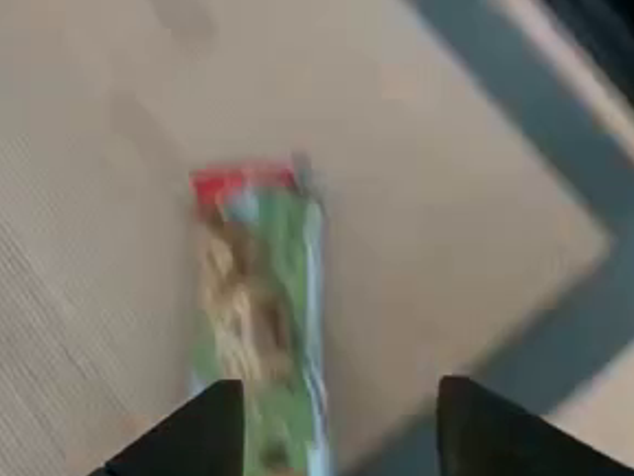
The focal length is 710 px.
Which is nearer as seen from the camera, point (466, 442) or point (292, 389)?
point (466, 442)

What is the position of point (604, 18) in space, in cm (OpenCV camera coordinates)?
(9.6, -7.3, 24.9)

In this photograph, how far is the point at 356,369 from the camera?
0.20 m

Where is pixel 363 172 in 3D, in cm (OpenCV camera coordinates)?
(1.4, -2.0, 22.0)

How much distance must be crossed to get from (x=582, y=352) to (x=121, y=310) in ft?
0.45

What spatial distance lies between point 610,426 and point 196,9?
0.18 metres

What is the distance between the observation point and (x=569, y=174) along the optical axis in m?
0.23

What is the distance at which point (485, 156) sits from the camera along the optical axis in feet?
0.75

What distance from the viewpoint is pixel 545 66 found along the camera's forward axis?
0.790 feet

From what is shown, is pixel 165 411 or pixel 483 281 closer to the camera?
pixel 165 411

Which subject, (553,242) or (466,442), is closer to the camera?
(466,442)

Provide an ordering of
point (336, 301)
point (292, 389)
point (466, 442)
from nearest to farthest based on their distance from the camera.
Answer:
1. point (466, 442)
2. point (292, 389)
3. point (336, 301)

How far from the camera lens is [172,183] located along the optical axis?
20.9cm

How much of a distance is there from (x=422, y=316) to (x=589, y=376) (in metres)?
0.05

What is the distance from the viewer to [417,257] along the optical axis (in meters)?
0.21

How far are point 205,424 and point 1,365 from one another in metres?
0.12

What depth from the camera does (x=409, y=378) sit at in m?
0.20

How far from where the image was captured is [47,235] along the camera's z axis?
198 mm

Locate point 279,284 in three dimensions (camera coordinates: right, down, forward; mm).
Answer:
(-10, 13, 190)

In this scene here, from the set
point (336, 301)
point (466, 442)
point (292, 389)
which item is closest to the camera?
point (466, 442)

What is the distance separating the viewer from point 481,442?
0.09 m

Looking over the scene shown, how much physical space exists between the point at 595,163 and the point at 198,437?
190 mm

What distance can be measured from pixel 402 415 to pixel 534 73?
4.73 inches
